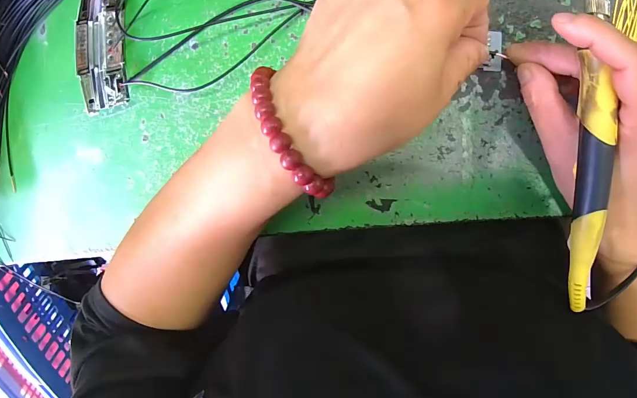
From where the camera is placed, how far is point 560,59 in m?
0.138

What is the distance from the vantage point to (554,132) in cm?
15.0

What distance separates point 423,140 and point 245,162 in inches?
4.72

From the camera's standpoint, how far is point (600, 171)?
0.125 metres

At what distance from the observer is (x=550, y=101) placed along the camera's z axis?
147 millimetres

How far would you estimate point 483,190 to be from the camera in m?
0.221

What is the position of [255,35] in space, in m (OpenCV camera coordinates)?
(-0.042, -0.099, 0.201)

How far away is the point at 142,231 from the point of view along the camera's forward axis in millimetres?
189

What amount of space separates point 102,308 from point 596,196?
0.285 meters

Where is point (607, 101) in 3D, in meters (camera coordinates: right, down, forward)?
(0.120, -0.048, 0.114)

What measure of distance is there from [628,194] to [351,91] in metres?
0.146

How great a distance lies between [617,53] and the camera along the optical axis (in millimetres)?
95

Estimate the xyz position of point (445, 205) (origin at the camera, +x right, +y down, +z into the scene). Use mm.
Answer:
(85, 3, 231)

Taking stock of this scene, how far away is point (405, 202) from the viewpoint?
0.771ft

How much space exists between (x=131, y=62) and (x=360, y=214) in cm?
20.0

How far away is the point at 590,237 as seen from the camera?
0.436 feet
